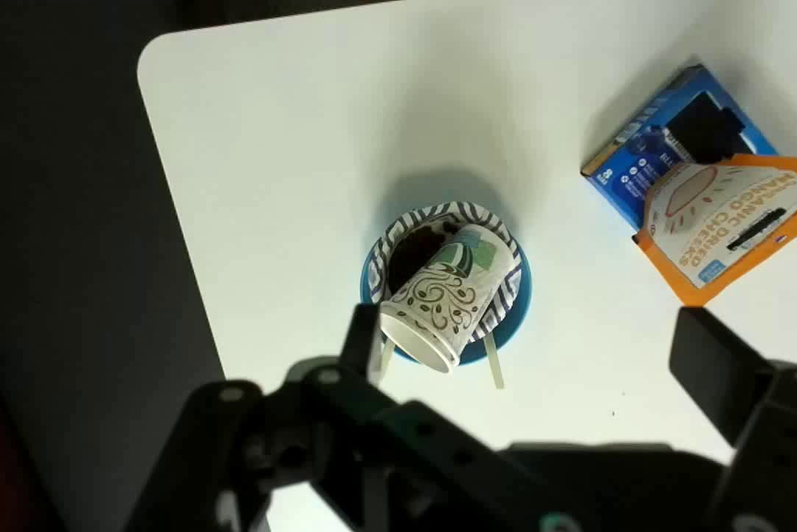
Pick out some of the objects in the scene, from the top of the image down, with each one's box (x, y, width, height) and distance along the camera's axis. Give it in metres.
1. blue cardboard box: [582, 65, 196, 166], 0.522 m
2. patterned paper bowl: [360, 202, 172, 163], 0.546 m
3. patterned paper cup: [380, 224, 134, 148], 0.459 m
4. blue bowl: [360, 242, 172, 123], 0.573 m

